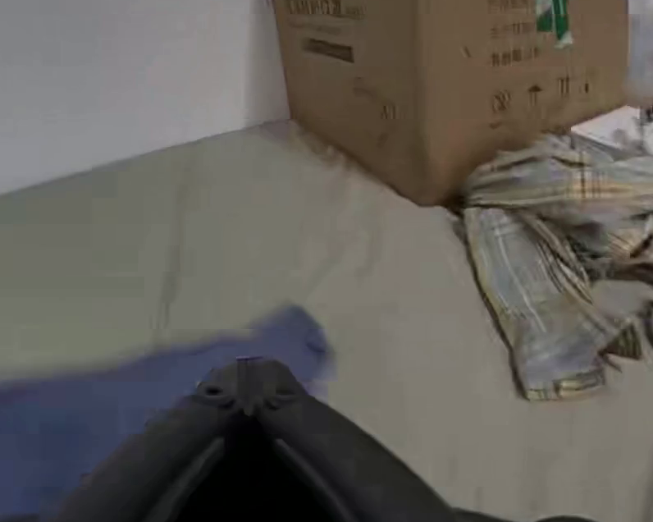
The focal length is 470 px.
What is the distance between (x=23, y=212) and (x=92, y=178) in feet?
0.596

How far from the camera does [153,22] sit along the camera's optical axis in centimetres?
90.8

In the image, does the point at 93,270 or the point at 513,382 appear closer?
the point at 513,382

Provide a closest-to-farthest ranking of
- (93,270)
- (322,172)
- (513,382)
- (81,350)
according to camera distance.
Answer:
(513,382) → (81,350) → (93,270) → (322,172)

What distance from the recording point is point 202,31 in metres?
0.968

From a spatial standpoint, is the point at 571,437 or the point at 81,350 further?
the point at 81,350

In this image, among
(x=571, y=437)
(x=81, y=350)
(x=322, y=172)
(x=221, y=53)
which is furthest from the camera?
(x=221, y=53)

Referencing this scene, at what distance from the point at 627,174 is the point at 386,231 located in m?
0.332

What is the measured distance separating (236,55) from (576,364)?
3.209ft

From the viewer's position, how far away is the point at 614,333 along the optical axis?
392 millimetres

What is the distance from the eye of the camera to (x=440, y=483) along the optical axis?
1.136ft

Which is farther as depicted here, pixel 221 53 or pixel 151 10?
pixel 221 53

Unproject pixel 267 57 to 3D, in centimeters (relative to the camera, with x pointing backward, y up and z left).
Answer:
(-107.2, 50.1, 14.0)

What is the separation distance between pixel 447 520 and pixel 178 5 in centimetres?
110.7

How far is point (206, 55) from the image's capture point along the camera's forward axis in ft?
3.286

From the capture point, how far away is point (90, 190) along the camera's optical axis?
0.886 metres

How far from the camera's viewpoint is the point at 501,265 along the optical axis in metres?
0.532

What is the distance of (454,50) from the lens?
1.953 ft

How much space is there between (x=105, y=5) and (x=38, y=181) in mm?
458

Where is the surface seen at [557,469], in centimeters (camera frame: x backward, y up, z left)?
(-33.4, -17.3, -18.9)

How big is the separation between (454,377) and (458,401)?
3.0 centimetres

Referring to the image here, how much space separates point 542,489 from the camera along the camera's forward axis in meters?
0.322

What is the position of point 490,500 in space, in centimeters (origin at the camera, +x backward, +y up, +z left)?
(-32.5, -18.6, -12.9)
